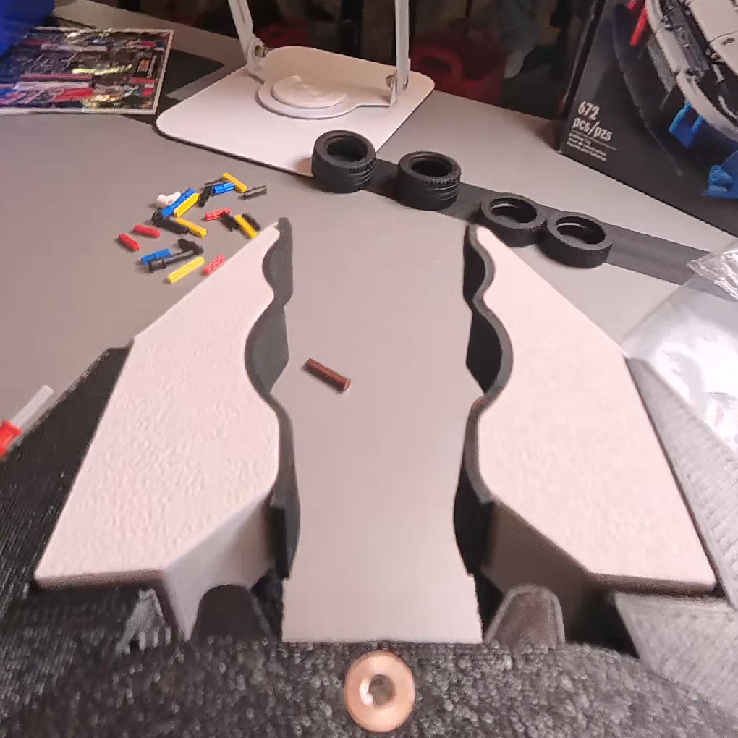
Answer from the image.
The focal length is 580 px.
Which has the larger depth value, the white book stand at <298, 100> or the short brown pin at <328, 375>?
the white book stand
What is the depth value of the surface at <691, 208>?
39.2cm
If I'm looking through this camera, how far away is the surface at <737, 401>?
26.5cm
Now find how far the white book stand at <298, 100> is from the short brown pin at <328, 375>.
28.6cm
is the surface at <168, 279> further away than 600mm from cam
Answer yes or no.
no
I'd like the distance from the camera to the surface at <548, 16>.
193.0cm
